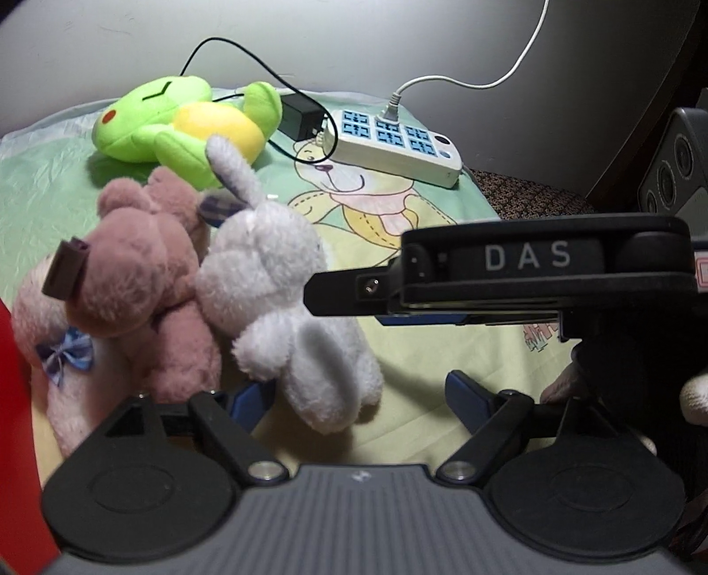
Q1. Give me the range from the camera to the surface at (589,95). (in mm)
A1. approximately 633 millimeters

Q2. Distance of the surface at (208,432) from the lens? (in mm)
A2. approximately 74 millimeters

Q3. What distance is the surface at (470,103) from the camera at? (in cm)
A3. approximately 59.3 centimeters

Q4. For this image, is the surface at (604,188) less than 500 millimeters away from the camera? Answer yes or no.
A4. no

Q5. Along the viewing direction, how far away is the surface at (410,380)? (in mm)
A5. approximately 213 millimeters

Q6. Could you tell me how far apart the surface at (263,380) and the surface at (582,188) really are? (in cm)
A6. approximately 126.9 centimeters

